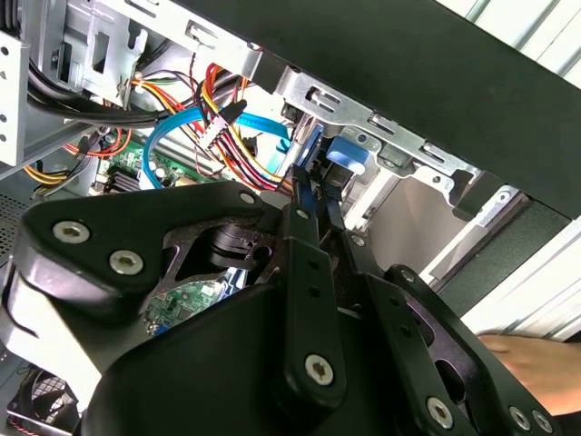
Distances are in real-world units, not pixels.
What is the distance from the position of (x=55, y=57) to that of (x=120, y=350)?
1.017 ft

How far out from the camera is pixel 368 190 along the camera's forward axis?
0.537 feet

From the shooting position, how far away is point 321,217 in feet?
0.462

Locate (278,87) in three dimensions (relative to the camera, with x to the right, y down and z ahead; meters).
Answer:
(-0.004, -0.047, 0.131)

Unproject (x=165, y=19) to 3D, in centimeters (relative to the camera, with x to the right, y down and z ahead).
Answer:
(-4.3, -6.8, 12.3)

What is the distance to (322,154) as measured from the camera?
0.522ft

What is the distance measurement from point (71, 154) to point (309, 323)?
0.358 meters

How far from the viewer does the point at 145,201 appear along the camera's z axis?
0.086m

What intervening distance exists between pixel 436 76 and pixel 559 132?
4.7cm

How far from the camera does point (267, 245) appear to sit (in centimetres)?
11.1

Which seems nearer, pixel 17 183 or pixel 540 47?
pixel 540 47

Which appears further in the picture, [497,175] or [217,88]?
[217,88]

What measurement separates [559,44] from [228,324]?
31.7 cm

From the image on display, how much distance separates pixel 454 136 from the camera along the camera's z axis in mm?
127

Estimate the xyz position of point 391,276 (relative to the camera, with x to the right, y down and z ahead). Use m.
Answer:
(0.034, 0.020, 0.118)

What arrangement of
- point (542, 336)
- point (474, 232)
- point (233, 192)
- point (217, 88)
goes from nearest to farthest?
point (233, 192) → point (474, 232) → point (217, 88) → point (542, 336)

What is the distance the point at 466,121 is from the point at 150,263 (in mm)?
112

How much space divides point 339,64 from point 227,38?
0.040 metres

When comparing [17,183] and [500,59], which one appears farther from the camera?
[17,183]

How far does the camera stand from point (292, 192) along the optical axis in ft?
0.457

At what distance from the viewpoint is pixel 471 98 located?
120 millimetres

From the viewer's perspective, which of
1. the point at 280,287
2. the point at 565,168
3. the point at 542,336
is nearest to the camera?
the point at 280,287

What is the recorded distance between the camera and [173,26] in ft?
0.406
